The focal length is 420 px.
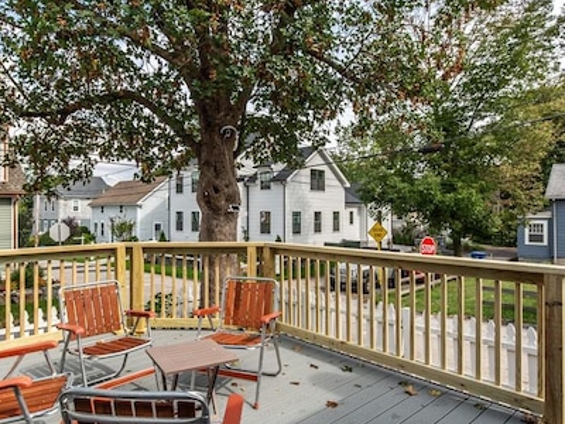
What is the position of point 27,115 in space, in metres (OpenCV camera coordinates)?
(-4.07, -1.54, 6.42)

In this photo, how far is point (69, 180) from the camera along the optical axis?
25.6 feet

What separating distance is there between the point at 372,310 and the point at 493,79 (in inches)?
553

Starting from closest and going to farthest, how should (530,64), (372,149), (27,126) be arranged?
1. (27,126)
2. (530,64)
3. (372,149)

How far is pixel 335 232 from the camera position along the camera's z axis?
25207mm

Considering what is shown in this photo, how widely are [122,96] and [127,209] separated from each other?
21.4 m

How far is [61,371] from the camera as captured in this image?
338cm

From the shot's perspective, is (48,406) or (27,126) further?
(27,126)

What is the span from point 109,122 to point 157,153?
101 centimetres

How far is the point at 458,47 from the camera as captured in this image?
274 inches

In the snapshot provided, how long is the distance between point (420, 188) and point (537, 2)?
7.06 m

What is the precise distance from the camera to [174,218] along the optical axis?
982 inches

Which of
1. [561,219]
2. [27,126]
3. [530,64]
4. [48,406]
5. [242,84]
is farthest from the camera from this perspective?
[561,219]

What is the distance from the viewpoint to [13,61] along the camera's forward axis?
5.99m

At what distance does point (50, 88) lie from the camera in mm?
6370

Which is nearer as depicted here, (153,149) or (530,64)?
(153,149)

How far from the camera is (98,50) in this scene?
5.11 metres

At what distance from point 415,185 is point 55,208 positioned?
28.3 metres

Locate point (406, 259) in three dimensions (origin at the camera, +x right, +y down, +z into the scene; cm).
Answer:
(101, 39, 360)

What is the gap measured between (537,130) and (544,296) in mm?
15213

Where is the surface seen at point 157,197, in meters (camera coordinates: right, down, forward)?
(-8.00, -0.94, 26.36)

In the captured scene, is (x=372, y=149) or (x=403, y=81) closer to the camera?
(x=403, y=81)

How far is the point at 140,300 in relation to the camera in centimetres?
495
